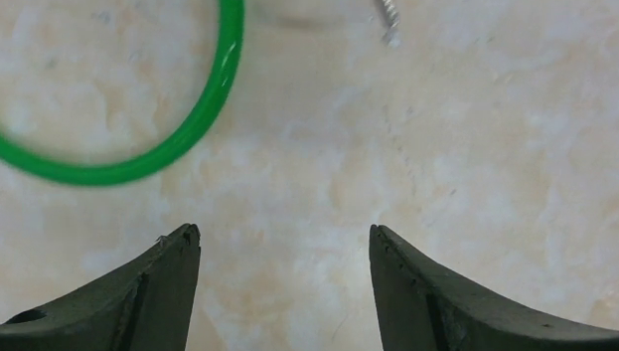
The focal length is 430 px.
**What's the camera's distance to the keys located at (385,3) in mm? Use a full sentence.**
The scene depth at the keys located at (385,3) is 206 mm.

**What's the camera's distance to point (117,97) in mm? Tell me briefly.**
The scene depth at point (117,97) is 221 mm.

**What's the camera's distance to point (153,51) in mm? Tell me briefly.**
The scene depth at point (153,51) is 215 mm.

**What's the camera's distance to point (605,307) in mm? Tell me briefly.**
The scene depth at point (605,307) is 238 mm.

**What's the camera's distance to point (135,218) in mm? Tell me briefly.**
The scene depth at point (135,218) is 236 mm.

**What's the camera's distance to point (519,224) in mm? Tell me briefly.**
The scene depth at point (519,224) is 229 mm.

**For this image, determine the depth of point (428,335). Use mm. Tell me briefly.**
The depth of point (428,335) is 89 mm.

